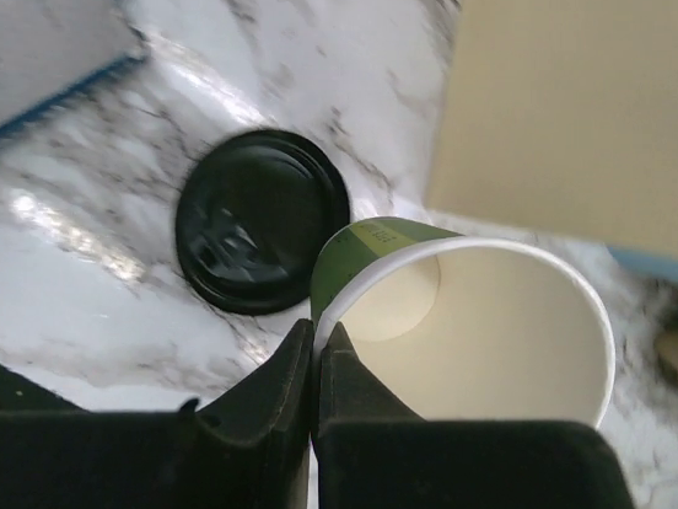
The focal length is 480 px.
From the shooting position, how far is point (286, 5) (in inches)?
10.12

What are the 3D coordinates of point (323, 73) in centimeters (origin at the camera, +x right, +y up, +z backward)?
(-0.8, 10.0, -26.8)

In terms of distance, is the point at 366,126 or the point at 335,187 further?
the point at 366,126

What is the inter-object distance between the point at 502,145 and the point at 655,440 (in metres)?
0.29

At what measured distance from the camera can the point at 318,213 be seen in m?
0.26

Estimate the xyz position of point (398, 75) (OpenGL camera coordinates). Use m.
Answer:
(0.034, 0.102, -0.279)

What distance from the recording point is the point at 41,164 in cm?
24.1

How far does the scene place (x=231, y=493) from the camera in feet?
0.16

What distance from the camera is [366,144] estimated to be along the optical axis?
28.1 cm

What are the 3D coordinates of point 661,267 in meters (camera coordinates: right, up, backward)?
(0.208, -0.008, -0.307)

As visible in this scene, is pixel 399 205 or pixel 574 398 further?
pixel 399 205

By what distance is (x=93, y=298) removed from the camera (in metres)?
0.26

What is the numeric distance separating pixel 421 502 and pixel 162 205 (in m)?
0.25

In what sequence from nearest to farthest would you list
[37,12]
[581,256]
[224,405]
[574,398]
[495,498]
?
[495,498]
[224,405]
[574,398]
[37,12]
[581,256]

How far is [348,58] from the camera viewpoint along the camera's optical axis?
0.886ft

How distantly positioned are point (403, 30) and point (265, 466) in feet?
0.90

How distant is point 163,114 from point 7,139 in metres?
0.07

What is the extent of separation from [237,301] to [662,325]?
0.33m

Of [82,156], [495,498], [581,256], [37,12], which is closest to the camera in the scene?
[495,498]

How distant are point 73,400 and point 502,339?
233mm

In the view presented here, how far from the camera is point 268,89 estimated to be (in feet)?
0.86

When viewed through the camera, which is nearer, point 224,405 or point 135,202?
point 224,405

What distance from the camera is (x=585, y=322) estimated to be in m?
0.15
